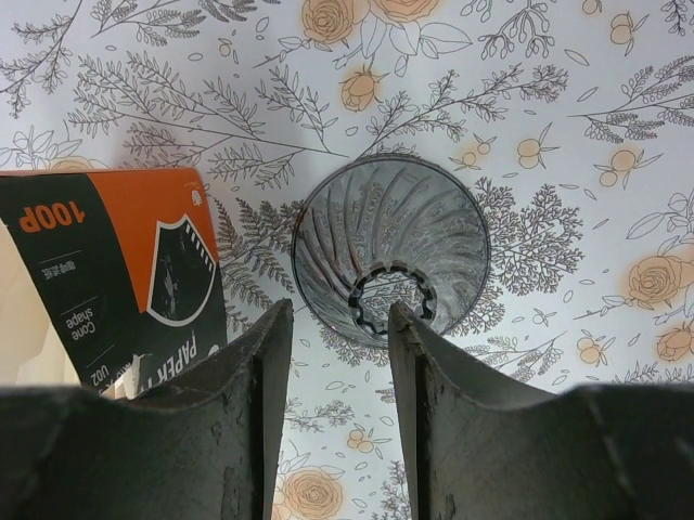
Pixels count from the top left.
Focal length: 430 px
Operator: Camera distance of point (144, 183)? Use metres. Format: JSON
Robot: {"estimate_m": 0.181}
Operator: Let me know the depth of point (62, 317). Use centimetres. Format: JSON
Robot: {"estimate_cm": 12.1}
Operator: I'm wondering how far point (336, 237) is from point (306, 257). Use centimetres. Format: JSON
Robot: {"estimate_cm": 2.1}
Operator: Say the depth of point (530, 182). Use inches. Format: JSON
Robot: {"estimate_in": 8.7}
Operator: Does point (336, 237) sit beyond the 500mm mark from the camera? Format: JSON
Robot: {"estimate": false}
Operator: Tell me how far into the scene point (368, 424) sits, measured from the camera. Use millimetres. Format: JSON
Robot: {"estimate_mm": 260}
